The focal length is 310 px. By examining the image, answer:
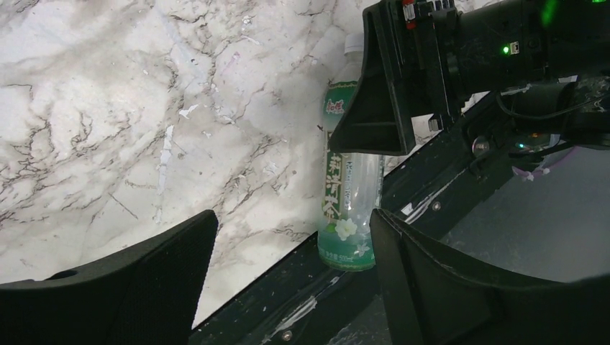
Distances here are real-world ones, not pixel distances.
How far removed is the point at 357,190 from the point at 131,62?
0.221 m

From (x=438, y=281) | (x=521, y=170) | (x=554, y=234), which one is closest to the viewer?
(x=438, y=281)

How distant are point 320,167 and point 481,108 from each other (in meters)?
0.236

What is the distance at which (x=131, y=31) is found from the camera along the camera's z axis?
25.0 centimetres

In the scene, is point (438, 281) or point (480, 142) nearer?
point (438, 281)

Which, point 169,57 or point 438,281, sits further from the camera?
point 169,57

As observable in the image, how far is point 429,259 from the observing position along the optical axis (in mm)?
85

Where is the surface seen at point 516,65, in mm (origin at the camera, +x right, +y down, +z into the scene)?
(129, -69, 191)

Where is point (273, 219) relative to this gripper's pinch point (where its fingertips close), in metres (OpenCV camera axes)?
(-0.028, 0.026, 0.175)

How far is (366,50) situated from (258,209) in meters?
0.183

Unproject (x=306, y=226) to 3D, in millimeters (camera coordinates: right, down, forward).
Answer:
(-1, 55, 339)

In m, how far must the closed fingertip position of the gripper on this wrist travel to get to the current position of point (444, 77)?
0.144

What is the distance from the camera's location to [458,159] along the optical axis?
401 millimetres

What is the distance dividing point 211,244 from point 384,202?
0.271 m

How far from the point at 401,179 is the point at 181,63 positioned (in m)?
0.267

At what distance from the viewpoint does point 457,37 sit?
0.203m

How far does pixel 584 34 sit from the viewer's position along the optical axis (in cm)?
16.4

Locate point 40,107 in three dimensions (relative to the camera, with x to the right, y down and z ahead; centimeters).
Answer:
(-20.5, -5.3, 23.6)

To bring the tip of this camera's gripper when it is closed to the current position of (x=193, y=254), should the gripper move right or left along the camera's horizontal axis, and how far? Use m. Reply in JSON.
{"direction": "left", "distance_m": 0.036}

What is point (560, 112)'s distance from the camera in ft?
1.140

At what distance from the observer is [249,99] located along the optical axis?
29.4cm

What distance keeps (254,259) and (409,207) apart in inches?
7.81

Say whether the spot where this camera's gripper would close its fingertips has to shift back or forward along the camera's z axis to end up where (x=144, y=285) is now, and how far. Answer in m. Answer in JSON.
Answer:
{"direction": "back", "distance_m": 0.066}

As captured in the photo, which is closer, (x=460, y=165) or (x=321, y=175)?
(x=321, y=175)

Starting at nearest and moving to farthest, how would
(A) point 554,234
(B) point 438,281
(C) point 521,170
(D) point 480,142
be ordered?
1. (B) point 438,281
2. (D) point 480,142
3. (C) point 521,170
4. (A) point 554,234

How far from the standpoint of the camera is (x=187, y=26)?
26.4 cm

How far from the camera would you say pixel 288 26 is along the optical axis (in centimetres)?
29.4
